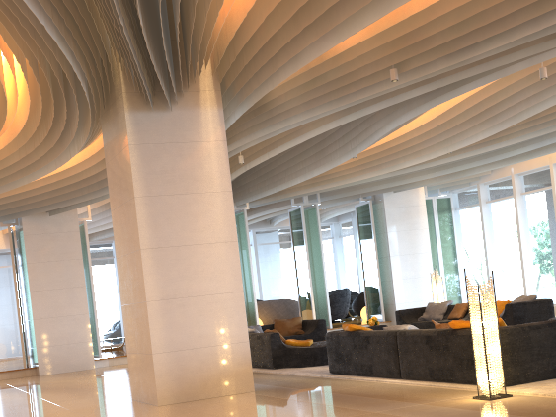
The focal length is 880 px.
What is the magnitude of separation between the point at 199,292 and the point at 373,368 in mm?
2317

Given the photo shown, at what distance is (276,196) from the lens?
21.4 metres

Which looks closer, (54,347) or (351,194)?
(54,347)

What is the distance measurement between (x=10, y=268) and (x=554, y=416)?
22.3 metres

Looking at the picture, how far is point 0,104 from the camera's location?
12277 mm

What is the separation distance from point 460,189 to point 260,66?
15177 millimetres

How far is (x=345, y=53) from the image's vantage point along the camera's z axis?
35.4ft

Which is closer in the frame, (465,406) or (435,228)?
(465,406)

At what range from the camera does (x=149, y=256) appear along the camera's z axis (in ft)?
34.0

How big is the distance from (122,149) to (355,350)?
382cm

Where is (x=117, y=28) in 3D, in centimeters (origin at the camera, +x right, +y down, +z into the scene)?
(-144, -160, 800)

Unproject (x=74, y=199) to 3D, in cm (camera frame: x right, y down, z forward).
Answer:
(-416, -19, 1788)

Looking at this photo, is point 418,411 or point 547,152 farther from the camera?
point 547,152

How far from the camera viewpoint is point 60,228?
1951 cm

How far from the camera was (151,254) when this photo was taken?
10.4 meters

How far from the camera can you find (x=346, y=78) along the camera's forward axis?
36.7 ft

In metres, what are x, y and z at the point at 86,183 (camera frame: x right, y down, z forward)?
(-3.67, -0.48, 16.77)

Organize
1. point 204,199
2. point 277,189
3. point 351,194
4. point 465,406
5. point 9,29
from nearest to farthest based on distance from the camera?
point 465,406 < point 9,29 < point 204,199 < point 277,189 < point 351,194

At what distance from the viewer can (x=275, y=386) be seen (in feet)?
36.1

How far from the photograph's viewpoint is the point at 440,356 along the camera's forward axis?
933 centimetres

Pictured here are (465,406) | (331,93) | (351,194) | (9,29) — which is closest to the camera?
(465,406)

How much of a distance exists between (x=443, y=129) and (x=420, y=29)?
6340 millimetres

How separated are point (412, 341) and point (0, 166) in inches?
314
